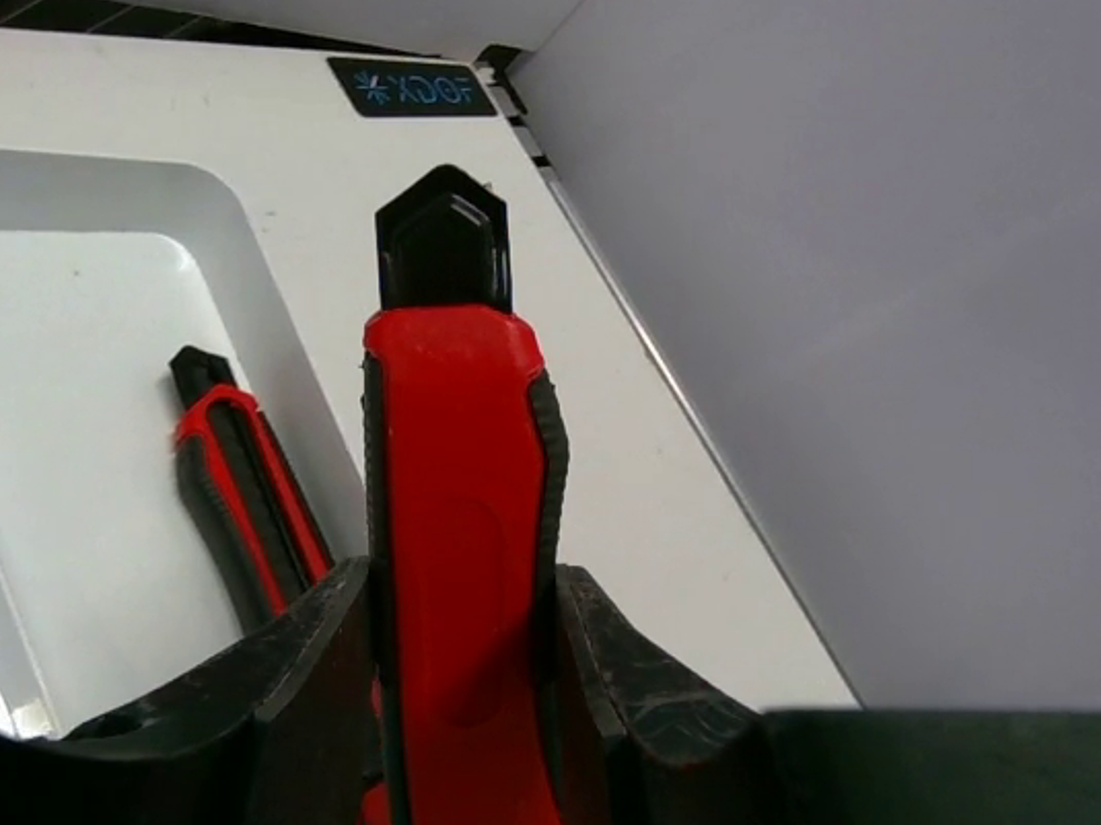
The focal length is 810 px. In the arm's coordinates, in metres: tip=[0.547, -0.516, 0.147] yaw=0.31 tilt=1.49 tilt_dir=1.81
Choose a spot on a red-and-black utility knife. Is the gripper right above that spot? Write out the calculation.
Red-and-black utility knife: pixel (453, 507)
Going straight down, the gripper lands at: (465, 582)
Offset right in the image ≈ -0.018 m
Offset up in the image ≈ 0.000 m
Image right, in the arm's axes = (cos(yaw), sin(yaw)) = (cos(0.31), sin(0.31)) = (0.952, 0.305)
Image up, in the arm's axes = (-sin(yaw), cos(yaw)) = (-0.305, 0.952)
Move = offset right × image right + offset up × image up = -0.018 × (0.952, 0.305) + 0.000 × (-0.305, 0.952) = (-0.017, -0.005) m
Goal = tip + move = (0.547, -0.516) + (-0.017, -0.005) = (0.530, -0.521) m
Length of the move = √((-0.017)² + (-0.005)²) = 0.018 m
Lined up (within 0.02 m)? 0.018 < 0.02, so yes
